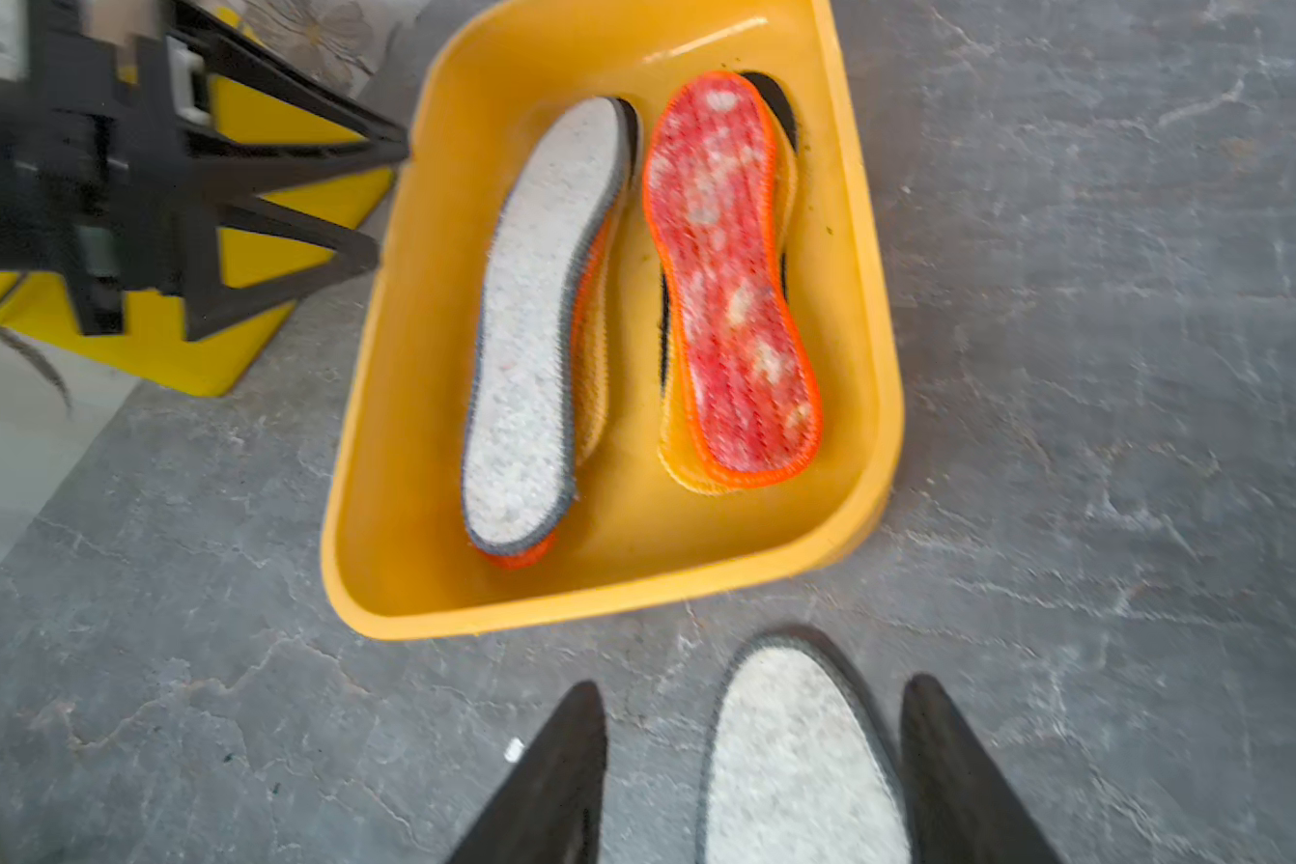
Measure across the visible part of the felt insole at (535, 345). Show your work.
Physical span ≈ 25.0 cm
Edge pixels: (501, 555), (576, 105)
Span in pixels = √((576 − 501)² + (555 − 105)²) = 456 px
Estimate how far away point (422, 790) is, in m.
0.291
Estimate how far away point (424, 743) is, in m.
0.300
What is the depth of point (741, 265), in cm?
30.0
